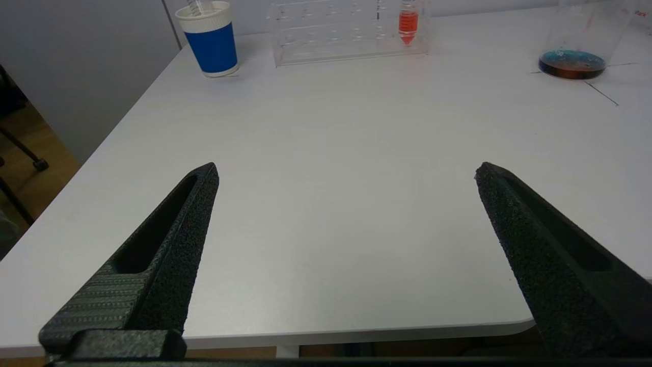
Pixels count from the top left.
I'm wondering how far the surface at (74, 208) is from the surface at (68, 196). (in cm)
2.6cm
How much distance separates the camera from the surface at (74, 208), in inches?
12.5in
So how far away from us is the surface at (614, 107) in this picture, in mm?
357mm
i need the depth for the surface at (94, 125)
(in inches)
34.0in
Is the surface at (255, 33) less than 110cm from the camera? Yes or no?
yes
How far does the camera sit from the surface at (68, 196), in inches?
13.1in
